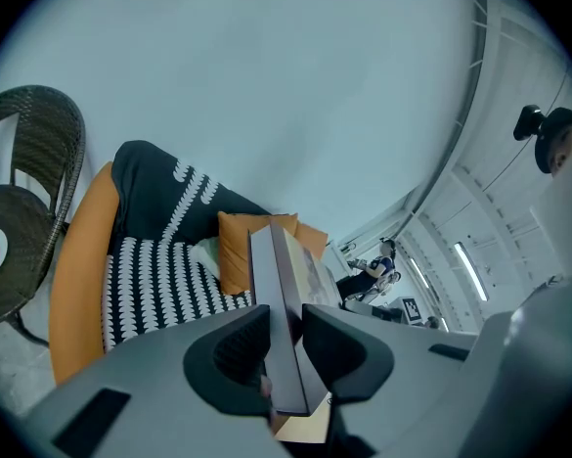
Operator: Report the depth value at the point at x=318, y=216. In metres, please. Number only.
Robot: 1.250
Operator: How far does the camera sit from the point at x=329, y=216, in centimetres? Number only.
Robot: 134.2
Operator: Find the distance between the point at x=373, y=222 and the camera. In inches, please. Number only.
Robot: 126.1
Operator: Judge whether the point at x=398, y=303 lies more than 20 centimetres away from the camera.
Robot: yes
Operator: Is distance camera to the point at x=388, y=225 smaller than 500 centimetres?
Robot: yes
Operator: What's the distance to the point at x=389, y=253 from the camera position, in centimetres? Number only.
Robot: 203.8
